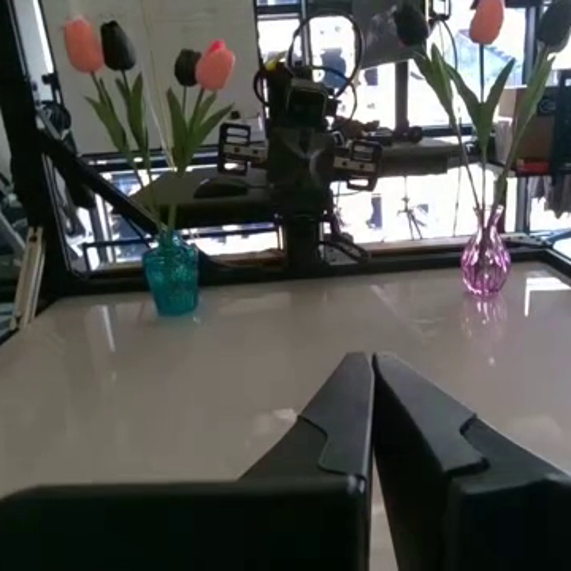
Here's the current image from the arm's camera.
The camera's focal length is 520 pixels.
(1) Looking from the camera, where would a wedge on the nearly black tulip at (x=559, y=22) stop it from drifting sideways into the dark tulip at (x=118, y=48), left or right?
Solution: Left.
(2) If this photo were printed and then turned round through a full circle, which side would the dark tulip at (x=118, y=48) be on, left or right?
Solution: Left.
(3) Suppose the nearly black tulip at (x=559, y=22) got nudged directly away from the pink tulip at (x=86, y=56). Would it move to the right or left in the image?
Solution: Right.
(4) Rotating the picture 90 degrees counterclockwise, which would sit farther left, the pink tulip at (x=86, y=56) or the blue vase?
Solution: The pink tulip.
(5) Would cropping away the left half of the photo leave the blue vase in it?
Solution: No.
